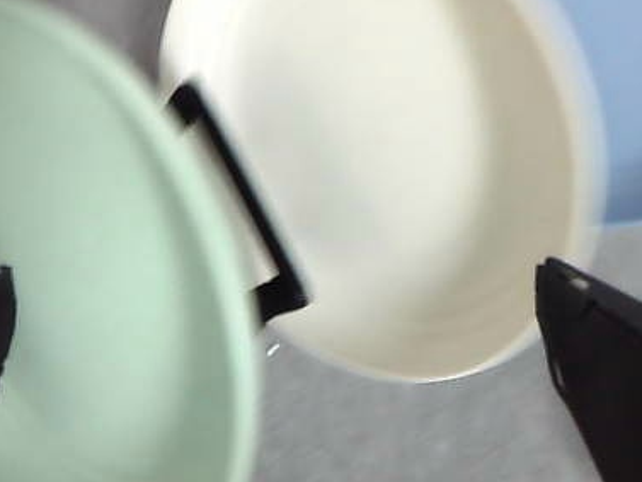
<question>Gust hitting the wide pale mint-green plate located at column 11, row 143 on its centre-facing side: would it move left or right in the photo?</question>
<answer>left</answer>
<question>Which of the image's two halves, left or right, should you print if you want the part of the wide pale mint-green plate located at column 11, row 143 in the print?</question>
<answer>left</answer>
